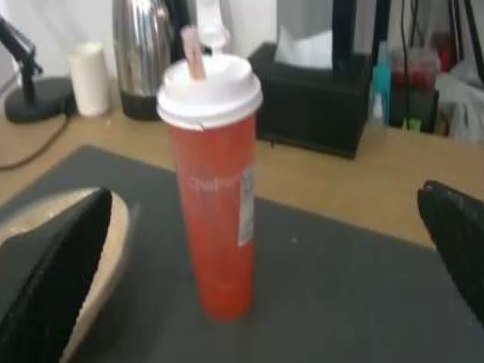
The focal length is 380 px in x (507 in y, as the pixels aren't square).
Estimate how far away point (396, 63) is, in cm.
113.0
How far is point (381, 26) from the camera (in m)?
1.239
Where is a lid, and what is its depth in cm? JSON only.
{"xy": [220, 100], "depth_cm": 29.2}
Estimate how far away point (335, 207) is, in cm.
51.7
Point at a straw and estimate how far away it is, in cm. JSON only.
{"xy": [191, 45], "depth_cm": 28.1}
